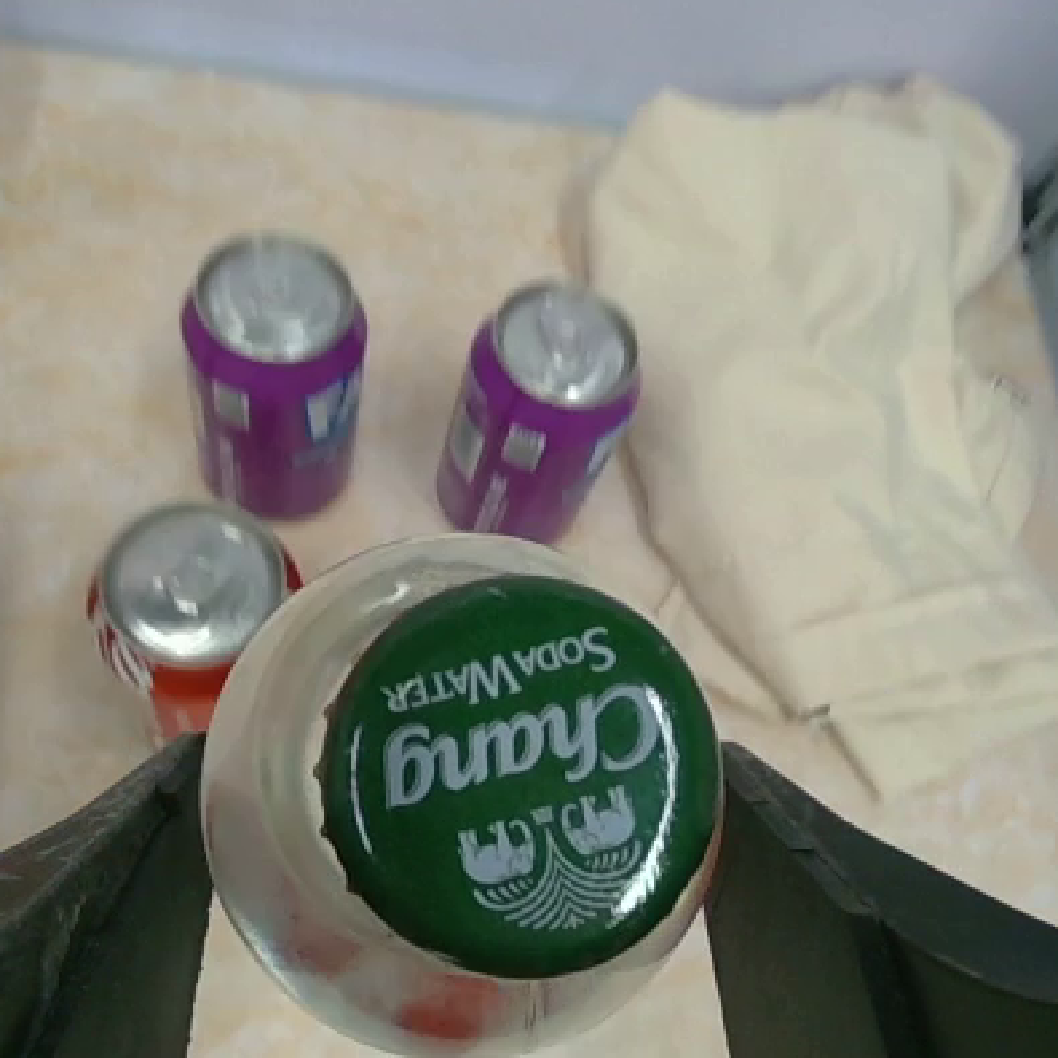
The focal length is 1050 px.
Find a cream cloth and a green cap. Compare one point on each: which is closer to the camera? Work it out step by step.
Cream cloth: pixel (834, 472), depth ≈ 46.1 cm
Green cap: pixel (518, 770), depth ≈ 11.1 cm
Compare the depths: 11.1 < 46.1
Answer: green cap
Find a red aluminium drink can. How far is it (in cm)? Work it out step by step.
Pixel: (191, 579)
Opposite edges: (127, 685), (240, 513)
Apparent size = sqrt((240 - 127)^2 + (685 - 513)^2) = 206 px
Physical size ≈ 6.2 cm
Distance from the camera = focal length * physical size / apparent size = 1050 * 6.2 / 206 = 31.6 cm
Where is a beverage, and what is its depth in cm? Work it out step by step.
Pixel: (274, 325)
Opposite edges: (191, 374), (360, 374)
Apparent size = 360 - 191 = 169 px
Physical size ≈ 5.8 cm
Distance from the camera = focal length * physical size / apparent size = 1050 * 5.8 / 169 = 36.0 cm
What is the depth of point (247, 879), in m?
0.124
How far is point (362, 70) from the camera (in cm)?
57.5
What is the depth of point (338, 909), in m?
0.117
